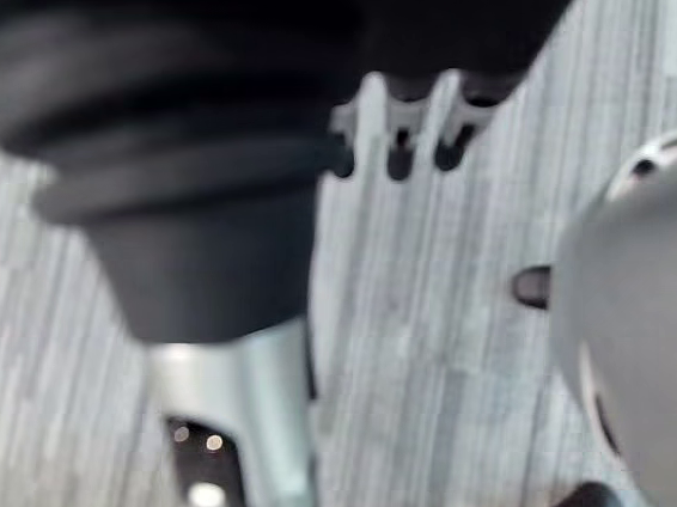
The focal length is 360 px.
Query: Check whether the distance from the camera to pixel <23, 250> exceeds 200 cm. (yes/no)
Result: no
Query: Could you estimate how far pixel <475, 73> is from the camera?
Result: 10.4 cm
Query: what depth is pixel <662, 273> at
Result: 12.9 cm
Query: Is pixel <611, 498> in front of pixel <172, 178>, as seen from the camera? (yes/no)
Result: no
